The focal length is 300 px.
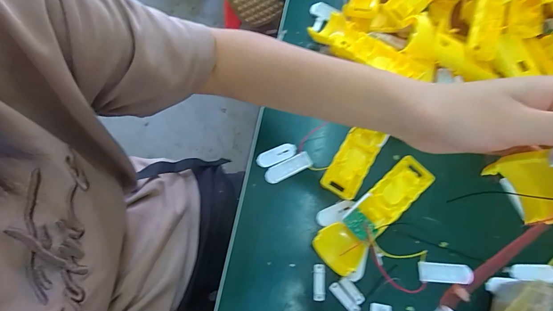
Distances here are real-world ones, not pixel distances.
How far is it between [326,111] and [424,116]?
8.7cm

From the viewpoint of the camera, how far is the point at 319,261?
1.124ft

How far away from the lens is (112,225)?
29.3cm

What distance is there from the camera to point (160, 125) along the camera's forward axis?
1.21m

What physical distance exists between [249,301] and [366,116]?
0.24 metres

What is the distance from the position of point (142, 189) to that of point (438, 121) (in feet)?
1.22

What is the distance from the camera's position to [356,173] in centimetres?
36.7

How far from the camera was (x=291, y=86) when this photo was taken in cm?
27.9

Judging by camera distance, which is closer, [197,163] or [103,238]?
[103,238]

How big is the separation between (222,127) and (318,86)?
100.0 cm

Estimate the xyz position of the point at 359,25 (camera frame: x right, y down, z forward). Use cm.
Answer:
(11.8, -18.4, 42.3)

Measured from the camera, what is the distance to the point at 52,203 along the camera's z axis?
0.22 metres

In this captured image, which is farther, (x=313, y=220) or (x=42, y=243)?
(x=313, y=220)

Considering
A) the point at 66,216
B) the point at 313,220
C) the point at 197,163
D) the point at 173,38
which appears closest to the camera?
the point at 66,216

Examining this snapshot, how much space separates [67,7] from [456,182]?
1.385ft

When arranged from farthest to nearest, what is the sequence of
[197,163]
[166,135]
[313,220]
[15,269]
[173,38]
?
[166,135] > [197,163] > [313,220] > [173,38] > [15,269]

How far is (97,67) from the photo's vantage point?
23.7 cm

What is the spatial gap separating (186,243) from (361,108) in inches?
12.49

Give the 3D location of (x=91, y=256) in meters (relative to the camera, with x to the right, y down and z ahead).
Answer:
(-0.161, 0.089, 0.262)

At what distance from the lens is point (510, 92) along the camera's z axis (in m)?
0.18

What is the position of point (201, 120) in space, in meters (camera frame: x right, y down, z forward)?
(-0.307, -0.142, 1.237)

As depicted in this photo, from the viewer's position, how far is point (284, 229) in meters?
0.36

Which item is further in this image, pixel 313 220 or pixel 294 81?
pixel 313 220
